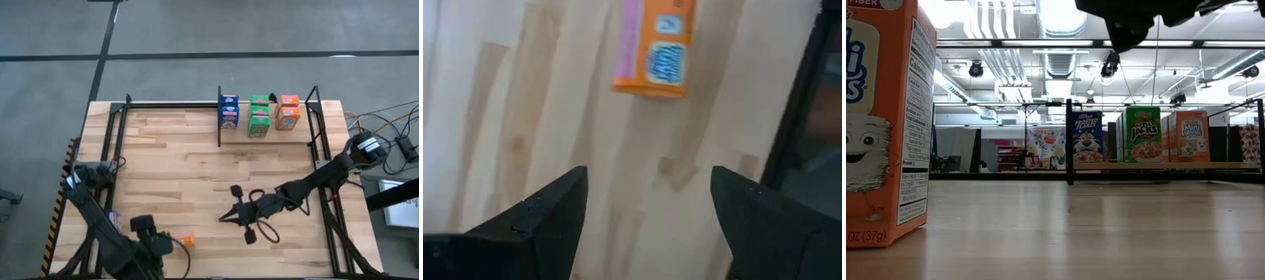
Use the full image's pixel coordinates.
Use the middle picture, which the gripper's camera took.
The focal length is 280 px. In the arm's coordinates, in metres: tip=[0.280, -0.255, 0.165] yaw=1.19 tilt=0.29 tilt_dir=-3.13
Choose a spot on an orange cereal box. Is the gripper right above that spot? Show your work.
Orange cereal box: at (657, 33)
Going straight down, the gripper lands at: (654, 134)
Offset right in the image: about 0.002 m
Offset up in the image: about 0.067 m
Image right, in the arm's axes = (cos(yaw), sin(yaw)) = (cos(1.19), sin(1.19)) = (0.372, 0.928)
Image up, in the arm's axes = (-sin(yaw), cos(yaw)) = (-0.928, 0.372)
Move = offset right * image right + offset up * image up = 0.002 * (0.372, 0.928) + 0.067 * (-0.928, 0.372) = (-0.061, 0.027) m
New position = tip + move = (0.280, -0.255) + (-0.061, 0.027) = (0.219, -0.228) m
Distance to move = sqrt((-0.061)^2 + 0.027^2) = 0.067 m
Lined up (within 0.02 m)? 0.067 >= 0.02, so no
